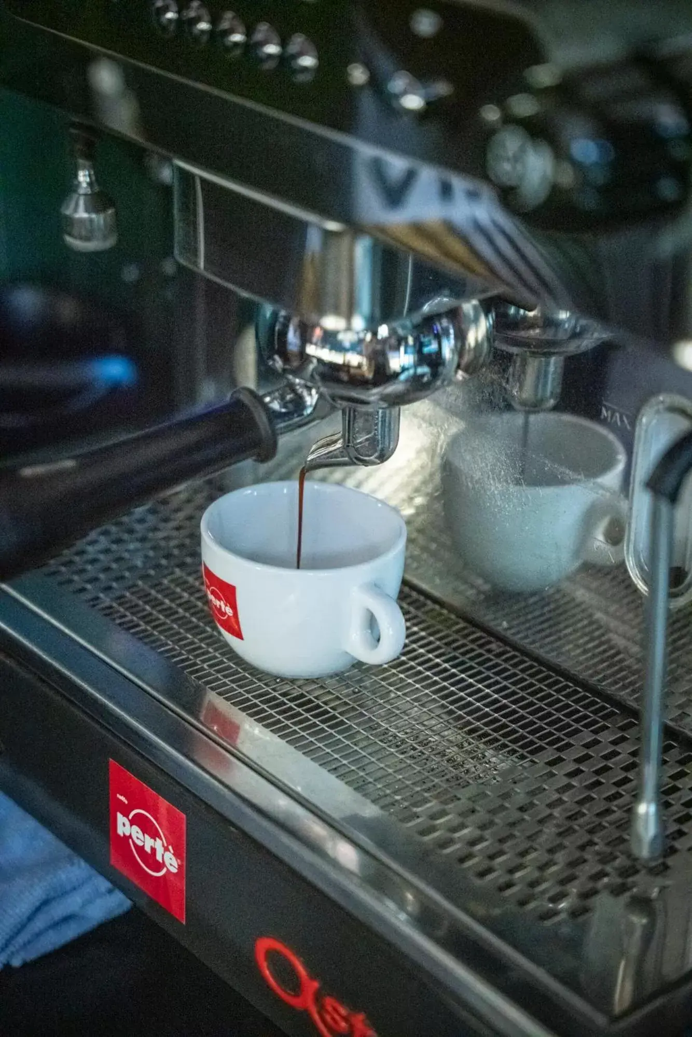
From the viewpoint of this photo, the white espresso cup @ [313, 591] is 32 inches away.
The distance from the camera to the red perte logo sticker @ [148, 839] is 32 inches.
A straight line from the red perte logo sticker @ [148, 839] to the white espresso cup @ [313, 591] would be 5 inches long.
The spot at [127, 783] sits 32 inches from the camera.
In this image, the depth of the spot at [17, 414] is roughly 40 inches.
